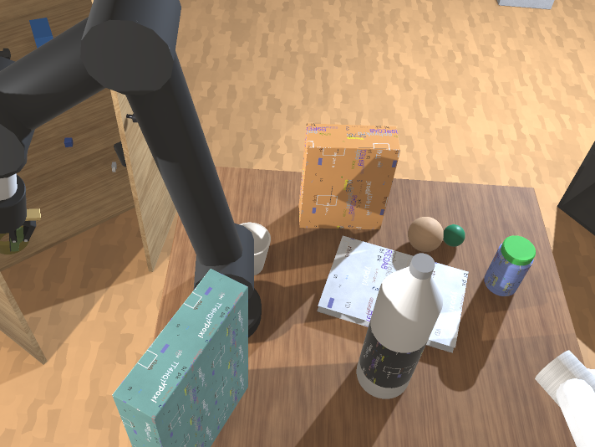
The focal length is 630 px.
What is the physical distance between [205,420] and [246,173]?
578 mm

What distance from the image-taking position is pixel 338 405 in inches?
38.97

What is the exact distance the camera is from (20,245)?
2.013 metres

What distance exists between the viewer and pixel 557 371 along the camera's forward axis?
76.2 centimetres

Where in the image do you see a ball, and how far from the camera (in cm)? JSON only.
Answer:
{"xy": [454, 235], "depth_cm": 117.6}

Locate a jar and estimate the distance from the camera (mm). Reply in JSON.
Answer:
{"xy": [510, 265], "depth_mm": 1069}

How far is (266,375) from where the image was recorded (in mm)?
1015

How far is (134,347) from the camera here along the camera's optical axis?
185.2cm

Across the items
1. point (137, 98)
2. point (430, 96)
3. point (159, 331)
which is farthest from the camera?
point (430, 96)

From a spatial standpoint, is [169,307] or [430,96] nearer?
[169,307]

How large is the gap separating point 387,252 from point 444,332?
0.610 feet

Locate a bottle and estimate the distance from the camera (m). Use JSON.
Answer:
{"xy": [399, 328], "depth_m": 0.836}

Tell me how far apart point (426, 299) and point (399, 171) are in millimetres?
1614

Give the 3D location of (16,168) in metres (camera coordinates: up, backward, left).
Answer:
(0.060, -0.685, 0.305)

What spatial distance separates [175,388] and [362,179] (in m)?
0.552

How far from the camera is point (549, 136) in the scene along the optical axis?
100.95 inches

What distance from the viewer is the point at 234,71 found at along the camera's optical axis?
270.3 cm

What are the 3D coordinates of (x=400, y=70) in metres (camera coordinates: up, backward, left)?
(0.683, -2.782, -0.462)

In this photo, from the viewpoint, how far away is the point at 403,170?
7.824ft

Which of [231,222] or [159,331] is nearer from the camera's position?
[231,222]
